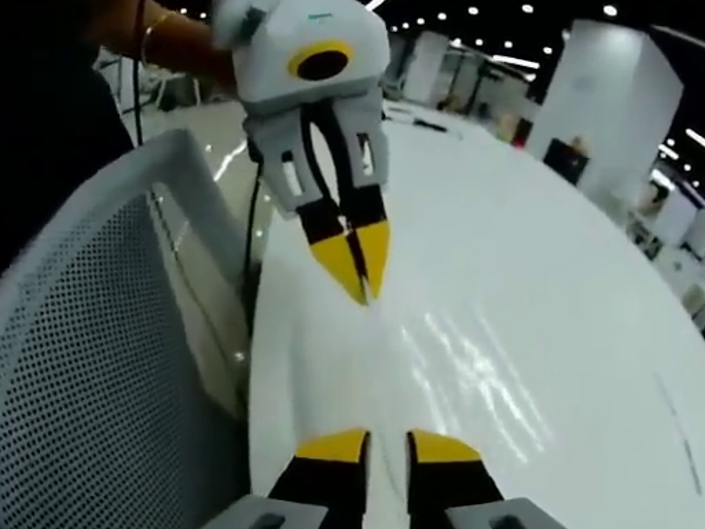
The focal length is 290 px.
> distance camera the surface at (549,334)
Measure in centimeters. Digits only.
28.7
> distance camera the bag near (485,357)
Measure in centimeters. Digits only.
25.0
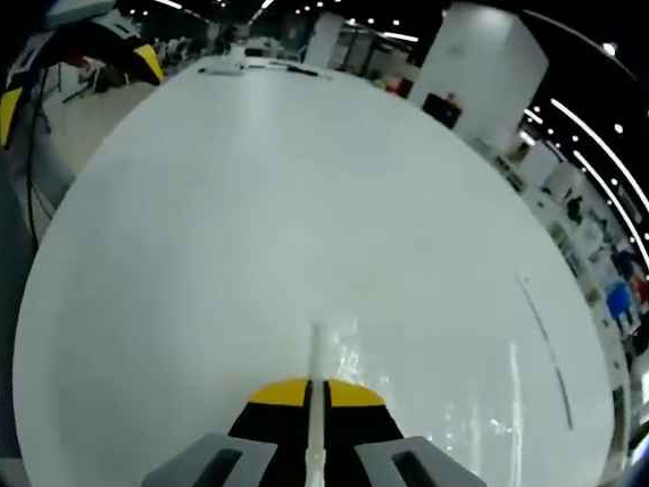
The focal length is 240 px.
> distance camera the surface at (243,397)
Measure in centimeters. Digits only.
10.3
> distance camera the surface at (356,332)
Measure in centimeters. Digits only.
15.2
